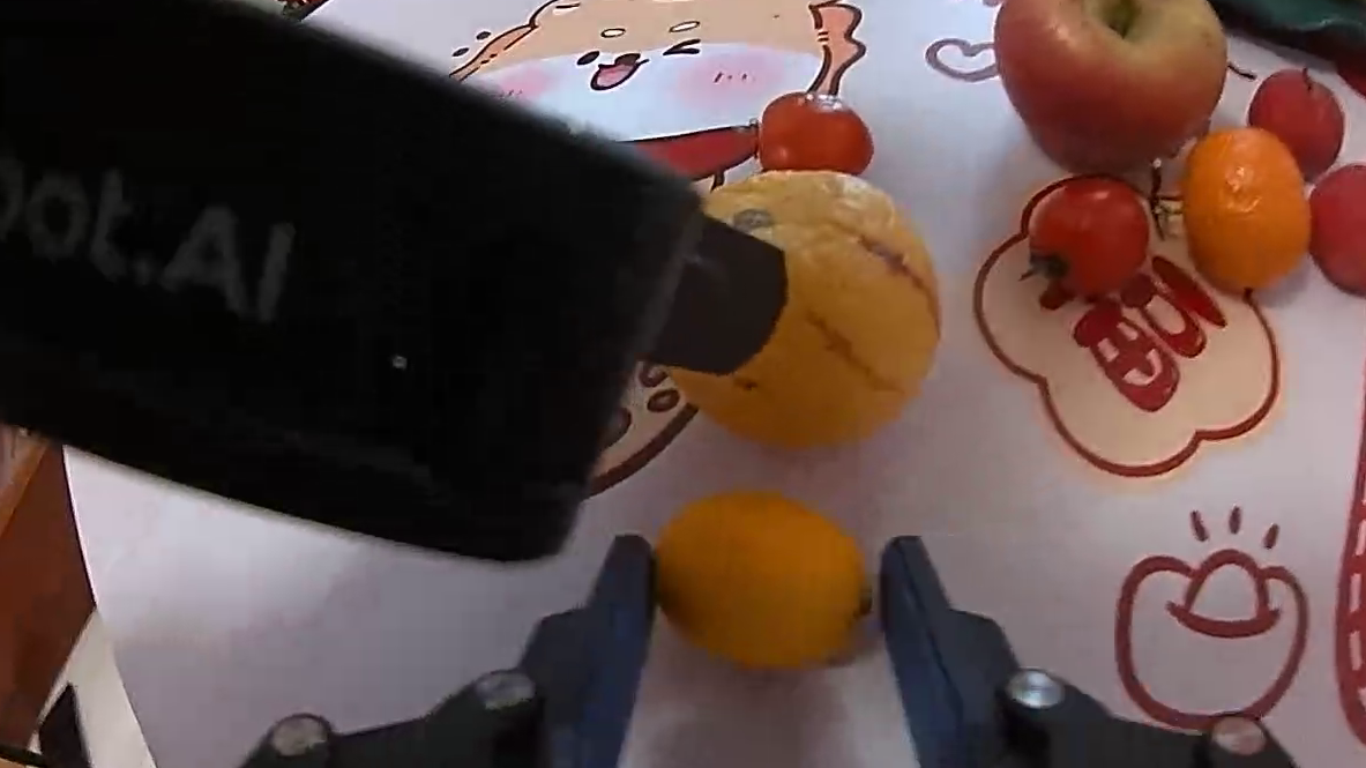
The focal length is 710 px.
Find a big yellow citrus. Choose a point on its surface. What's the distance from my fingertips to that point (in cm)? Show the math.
Where the fingertips would meet: at (771, 564), depth: about 12.9 cm
Big yellow citrus: at (850, 350), depth: about 10.8 cm
Ahead = object depth - fingertip depth = 10.8 - 12.9 = -2.1 cm
Right of the fingertips: about 1.2 cm
Down from the fingertips: about -4.0 cm
Total distance = sqrt(ahead^2 + right^2 + down^2) = sqrt((-2.1)^2 + 1.2^2 + (-4.0)^2) = 4.7 cm
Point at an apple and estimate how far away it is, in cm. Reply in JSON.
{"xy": [1106, 42], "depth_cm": 13.8}
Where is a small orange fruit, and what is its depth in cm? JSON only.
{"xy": [1240, 193], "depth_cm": 12.7}
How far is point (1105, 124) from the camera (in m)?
0.149
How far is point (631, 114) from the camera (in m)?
0.221
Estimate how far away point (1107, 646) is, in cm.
11.2
